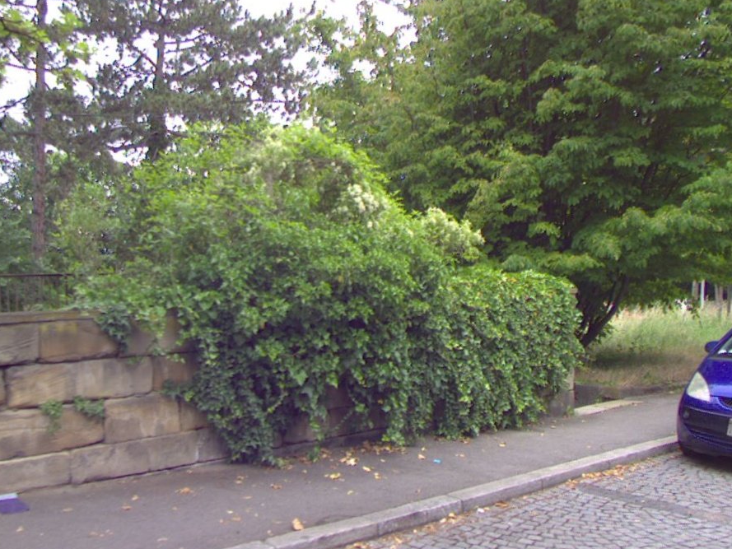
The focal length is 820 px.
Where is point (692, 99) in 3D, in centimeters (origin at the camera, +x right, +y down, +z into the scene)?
(436, -228, 1234)

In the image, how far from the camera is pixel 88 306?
5255 millimetres

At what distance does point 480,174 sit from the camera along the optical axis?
12.9m

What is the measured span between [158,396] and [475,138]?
8.50 meters

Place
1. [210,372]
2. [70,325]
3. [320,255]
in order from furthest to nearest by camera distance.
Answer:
[320,255]
[210,372]
[70,325]

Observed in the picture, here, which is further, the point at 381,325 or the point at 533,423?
the point at 533,423

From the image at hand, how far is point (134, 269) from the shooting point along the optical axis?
6.89 meters

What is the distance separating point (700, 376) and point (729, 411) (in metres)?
0.67

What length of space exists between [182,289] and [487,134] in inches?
432

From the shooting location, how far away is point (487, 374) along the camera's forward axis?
8.45m

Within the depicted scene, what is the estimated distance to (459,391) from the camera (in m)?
8.25

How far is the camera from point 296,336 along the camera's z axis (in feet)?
20.8

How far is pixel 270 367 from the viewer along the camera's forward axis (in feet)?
20.4

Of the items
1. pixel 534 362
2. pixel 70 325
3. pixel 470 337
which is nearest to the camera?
pixel 70 325

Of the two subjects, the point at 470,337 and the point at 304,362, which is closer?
the point at 304,362

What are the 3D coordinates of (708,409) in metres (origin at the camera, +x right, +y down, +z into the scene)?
(3.07, 1.21, 8.20)

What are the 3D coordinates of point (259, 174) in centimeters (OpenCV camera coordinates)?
(-91, -82, 695)

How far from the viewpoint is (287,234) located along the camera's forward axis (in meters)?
6.36

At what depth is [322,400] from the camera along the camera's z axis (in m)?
6.90

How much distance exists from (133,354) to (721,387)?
5.47 metres

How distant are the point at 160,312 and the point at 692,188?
10597 millimetres

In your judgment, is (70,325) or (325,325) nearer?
(70,325)

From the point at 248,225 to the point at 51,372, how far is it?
2062 millimetres
